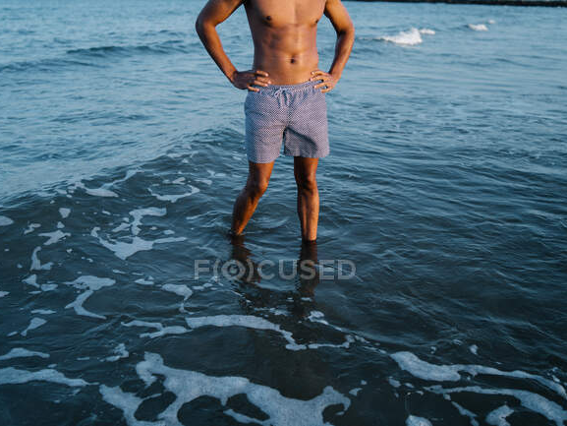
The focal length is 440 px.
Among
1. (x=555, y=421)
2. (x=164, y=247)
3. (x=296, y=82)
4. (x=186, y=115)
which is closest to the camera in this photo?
(x=555, y=421)

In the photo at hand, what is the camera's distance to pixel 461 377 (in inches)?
104

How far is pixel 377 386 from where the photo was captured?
2577mm

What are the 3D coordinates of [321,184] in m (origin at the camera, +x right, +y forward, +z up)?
(0.50, 5.77, 0.37)

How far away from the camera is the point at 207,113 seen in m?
9.39

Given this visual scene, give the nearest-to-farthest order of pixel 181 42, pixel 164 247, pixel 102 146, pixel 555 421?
pixel 555 421
pixel 164 247
pixel 102 146
pixel 181 42

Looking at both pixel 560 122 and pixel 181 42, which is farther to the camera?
pixel 181 42

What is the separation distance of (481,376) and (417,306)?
0.70 metres

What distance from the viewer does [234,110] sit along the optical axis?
9669 mm

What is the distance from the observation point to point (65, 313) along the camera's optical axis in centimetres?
319

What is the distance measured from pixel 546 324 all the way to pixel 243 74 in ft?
9.37

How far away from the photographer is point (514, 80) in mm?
12644

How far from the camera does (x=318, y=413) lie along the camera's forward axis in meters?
2.40

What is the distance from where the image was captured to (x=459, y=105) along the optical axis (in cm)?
977

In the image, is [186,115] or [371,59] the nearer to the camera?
[186,115]

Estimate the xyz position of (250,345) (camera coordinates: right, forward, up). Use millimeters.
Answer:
(-220, 2887, -872)

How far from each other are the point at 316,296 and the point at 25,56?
17341 mm

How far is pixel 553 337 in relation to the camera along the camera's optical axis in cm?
292

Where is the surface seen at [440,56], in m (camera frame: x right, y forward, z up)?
(6.48, 18.27, 6.44)

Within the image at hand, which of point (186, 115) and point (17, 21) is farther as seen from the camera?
point (17, 21)

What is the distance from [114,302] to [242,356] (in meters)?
1.18

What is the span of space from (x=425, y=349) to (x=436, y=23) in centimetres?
4178

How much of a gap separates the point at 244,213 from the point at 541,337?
2.54 m
